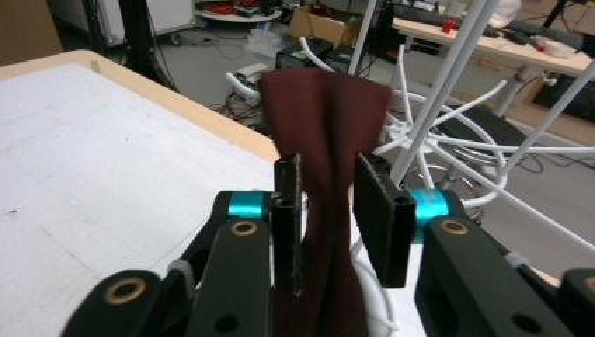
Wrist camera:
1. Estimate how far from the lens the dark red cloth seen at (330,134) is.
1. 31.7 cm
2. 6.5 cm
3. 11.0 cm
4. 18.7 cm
3
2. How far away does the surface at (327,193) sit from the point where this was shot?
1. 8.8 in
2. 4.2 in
2
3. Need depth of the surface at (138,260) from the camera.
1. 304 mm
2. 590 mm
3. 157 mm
1
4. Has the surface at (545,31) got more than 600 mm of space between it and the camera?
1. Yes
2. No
1
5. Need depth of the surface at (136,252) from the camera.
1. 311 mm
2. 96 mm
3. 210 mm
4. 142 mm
1
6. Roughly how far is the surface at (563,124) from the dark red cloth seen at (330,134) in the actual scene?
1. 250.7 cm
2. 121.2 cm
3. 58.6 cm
1
